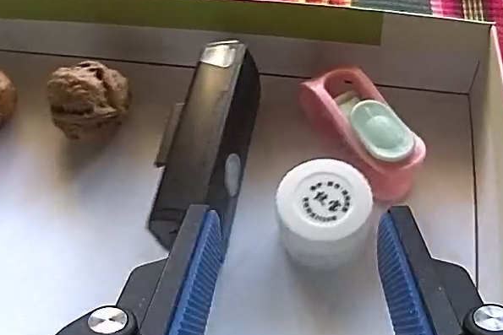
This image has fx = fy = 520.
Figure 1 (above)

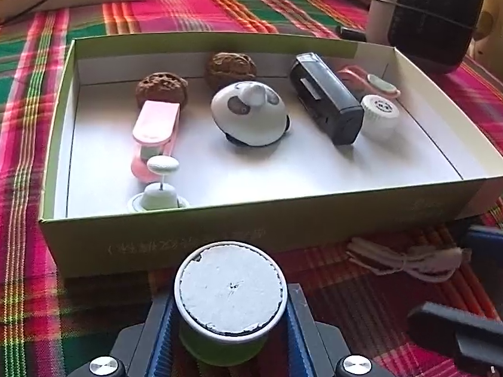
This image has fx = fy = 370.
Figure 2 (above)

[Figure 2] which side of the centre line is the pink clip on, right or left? Left
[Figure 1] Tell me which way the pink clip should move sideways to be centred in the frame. Left
